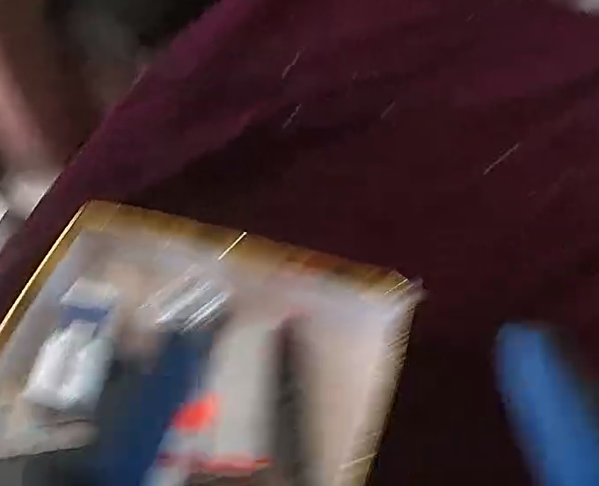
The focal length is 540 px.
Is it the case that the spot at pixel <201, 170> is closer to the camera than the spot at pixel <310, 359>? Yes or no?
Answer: No.
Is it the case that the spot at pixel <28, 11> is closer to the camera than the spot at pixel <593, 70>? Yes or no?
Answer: No.
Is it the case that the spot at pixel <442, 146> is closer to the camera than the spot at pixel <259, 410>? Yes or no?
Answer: No.
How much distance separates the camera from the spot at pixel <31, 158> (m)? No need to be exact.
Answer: 1.38 m.
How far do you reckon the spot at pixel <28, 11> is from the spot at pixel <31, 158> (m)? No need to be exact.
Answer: 0.44 m.
